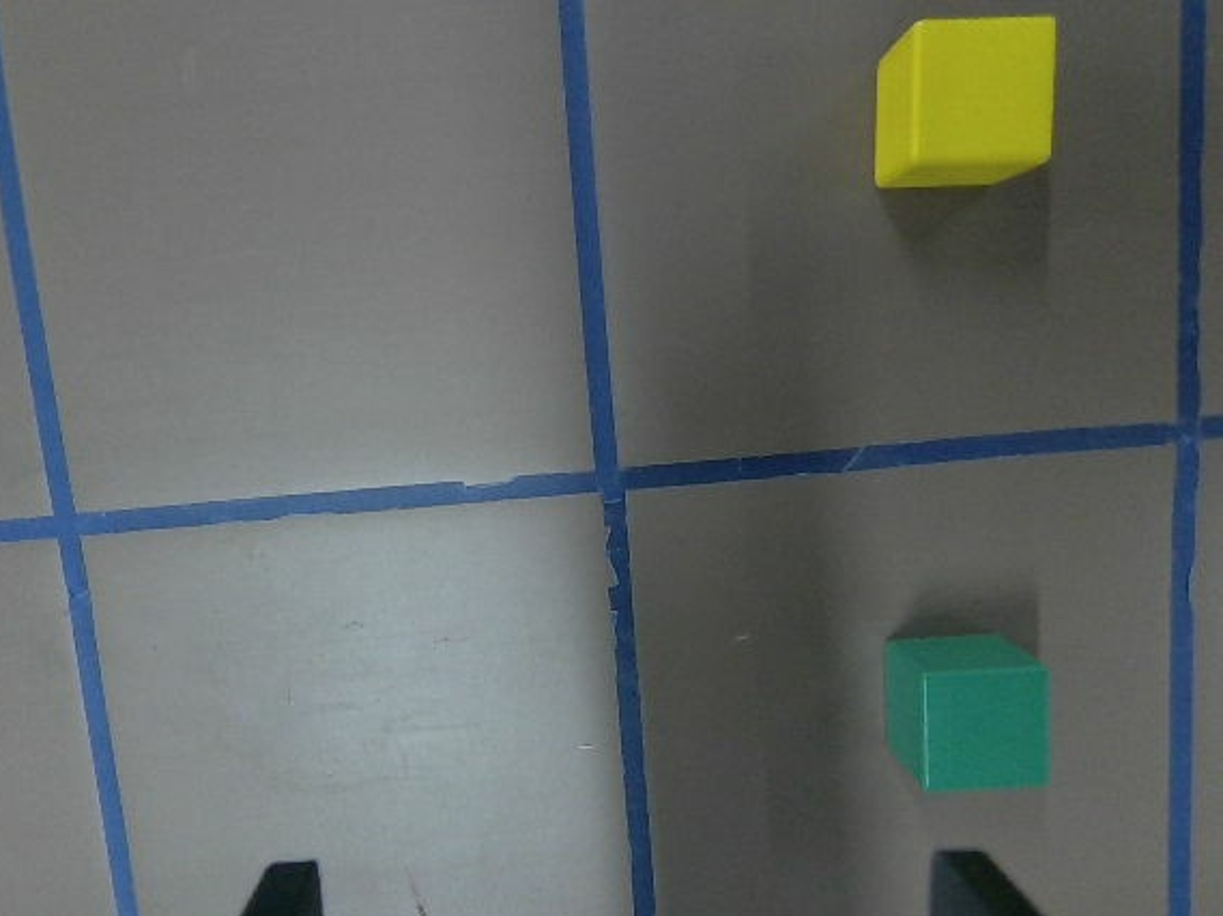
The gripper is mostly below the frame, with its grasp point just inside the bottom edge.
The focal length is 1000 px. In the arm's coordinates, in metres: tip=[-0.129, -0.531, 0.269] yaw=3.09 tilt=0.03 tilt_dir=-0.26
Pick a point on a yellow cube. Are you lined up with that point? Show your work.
Yellow cube: at (968, 84)
Where the gripper would land: (593, 584)
Offset right in the picture ≈ 0.135 m
Offset up in the picture ≈ 0.186 m
Picture right, in the arm's axes = (cos(yaw), sin(yaw)) = (cos(3.09), sin(3.09)) = (-0.999, 0.052)
Picture up, in the arm's axes = (-sin(yaw), cos(yaw)) = (-0.052, -0.999)
Move = offset right × picture right + offset up × picture up = 0.135 × (-0.999, 0.052) + 0.186 × (-0.052, -0.999) = (-0.145, -0.179) m
New position = tip + move = (-0.129, -0.531) + (-0.145, -0.179) = (-0.274, -0.710) m
Length of the move = √((-0.145)² + (-0.179)²) = 0.230 m
Lined up (within 0.02 m)? 0.230 ≥ 0.02, so no
